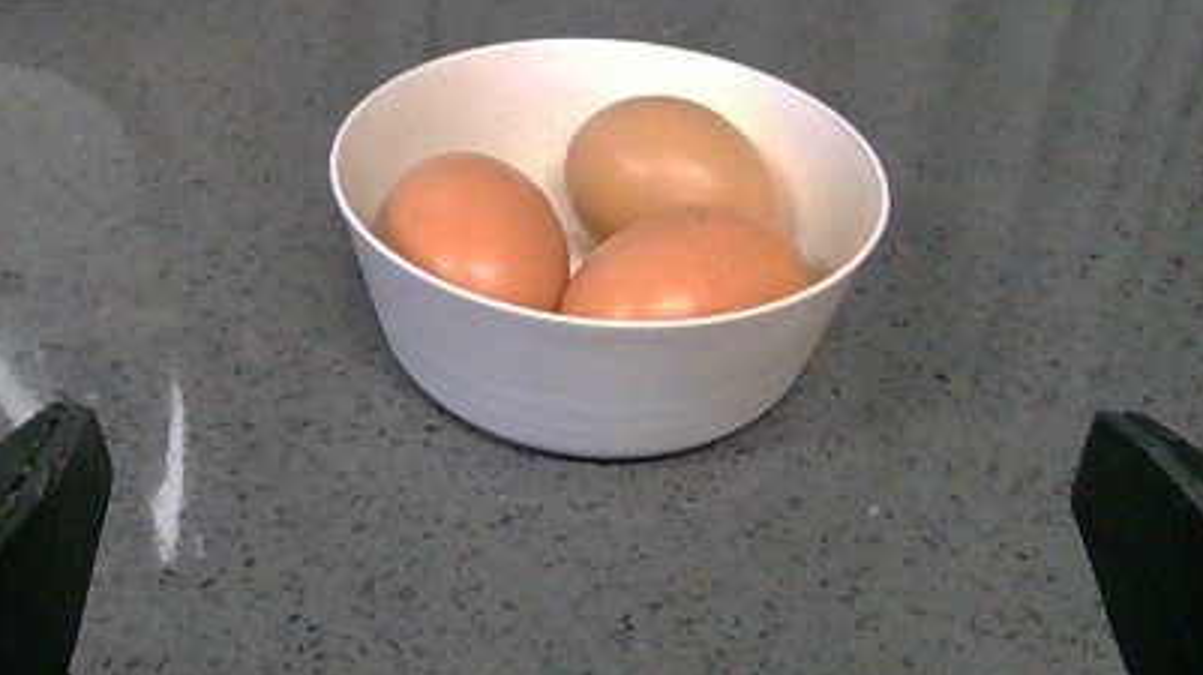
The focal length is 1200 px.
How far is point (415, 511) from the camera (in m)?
0.24
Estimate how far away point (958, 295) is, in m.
0.30
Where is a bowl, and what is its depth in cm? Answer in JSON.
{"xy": [547, 382], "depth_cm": 22.7}
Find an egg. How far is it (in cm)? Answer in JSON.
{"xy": [460, 217], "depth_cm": 25.0}
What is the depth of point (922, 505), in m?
0.24
